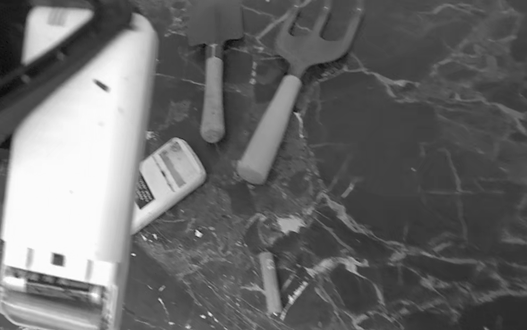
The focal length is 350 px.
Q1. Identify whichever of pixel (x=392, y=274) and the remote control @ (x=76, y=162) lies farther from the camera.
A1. Pixel (x=392, y=274).

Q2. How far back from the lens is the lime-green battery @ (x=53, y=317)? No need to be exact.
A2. 0.11 m.

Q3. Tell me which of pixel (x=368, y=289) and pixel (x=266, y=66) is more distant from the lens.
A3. Pixel (x=266, y=66).

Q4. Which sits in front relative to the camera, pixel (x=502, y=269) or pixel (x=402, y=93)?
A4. Pixel (x=502, y=269).

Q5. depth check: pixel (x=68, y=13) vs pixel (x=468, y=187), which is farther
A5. Pixel (x=468, y=187).

